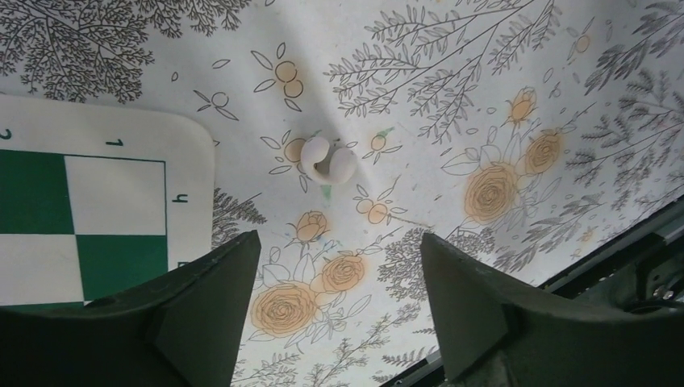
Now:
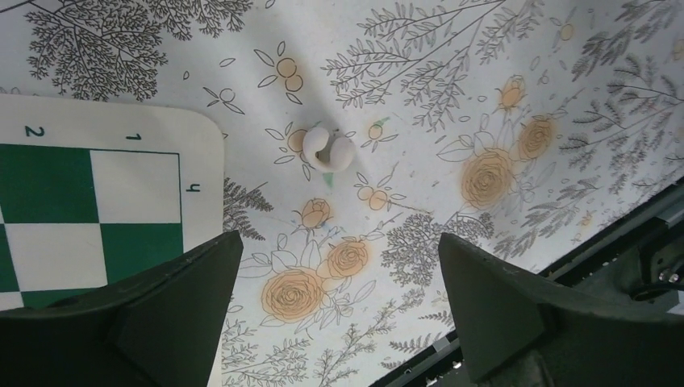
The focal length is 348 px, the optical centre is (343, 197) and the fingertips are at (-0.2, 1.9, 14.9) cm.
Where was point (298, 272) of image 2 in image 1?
[291, 286]
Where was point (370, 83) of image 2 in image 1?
[375, 91]
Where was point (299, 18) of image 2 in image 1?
[302, 18]
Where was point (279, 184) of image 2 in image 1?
[273, 195]
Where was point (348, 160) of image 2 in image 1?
[349, 173]
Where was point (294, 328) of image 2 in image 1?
[284, 343]
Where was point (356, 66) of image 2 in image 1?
[362, 72]
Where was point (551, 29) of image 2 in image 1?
[567, 40]
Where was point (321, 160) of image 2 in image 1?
[320, 172]
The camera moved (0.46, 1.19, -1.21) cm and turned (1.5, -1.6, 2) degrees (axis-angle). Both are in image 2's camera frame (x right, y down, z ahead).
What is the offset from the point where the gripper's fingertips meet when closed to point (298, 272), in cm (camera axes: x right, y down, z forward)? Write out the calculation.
Same point in image 1: (291, 286)
Lens distortion: small
With the camera's turn undone = (291, 286) rotated by (-1.5, 1.6, -2) degrees = (304, 297)
Shift in y = 297 - 272 = 25 px
Pixels from centre = 297 - 197 = 100 px
Depth = (focal length · move down - pixels from centre · move ahead) / shift = (348 · 1.19 - 100 · (-1.21)) / 25 = (414.12 - (-121)) / 25 = 535.12 / 25 = 21.4 cm
Right of the camera = (x - centre x) · depth / focal length = (298 - 343) · 21.4 / 348 = -2.8 cm
Down from the camera = (y - centre y) · depth / focal length = (272 - 197) · 21.4 / 348 = 4.6 cm
From the fingertips = (right, down, depth) - fingertips = (-2.8, 4.6, 21.4) - (-0.2, 1.9, 14.9) = (-2.6, 2.7, 6.5) cm
Is that point where the fingertips would close? no
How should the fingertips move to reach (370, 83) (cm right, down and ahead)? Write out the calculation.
Same point in image 1: (375, 91)
Lens distortion: small
With the camera's turn undone = (375, 91) rotated by (-1.5, 1.6, -2) degrees = (381, 99)
Shift in y = 99 - 83 = 16 px
Pixels from centre = 99 - 197 = -98 px
Depth = (focal length · move down - pixels from centre · move ahead) / shift = (348 · 1.19 - (-98) · (-1.21)) / 16 = (414.12 - 118.58) / 16 = 295.54 / 16 = 18.5 cm
Right of the camera = (x - centre x) · depth / focal length = (370 - 343) · 18.5 / 348 = 1.4 cm
Down from the camera = (y - centre y) · depth / focal length = (83 - 197) · 18.5 / 348 = -6.1 cm
From the fingertips = (right, down, depth) - fingertips = (1.4, -6.1, 18.5) - (-0.2, 1.9, 14.9) = (1.6, -8.0, 3.6) cm
Is that point where the fingertips would close? no
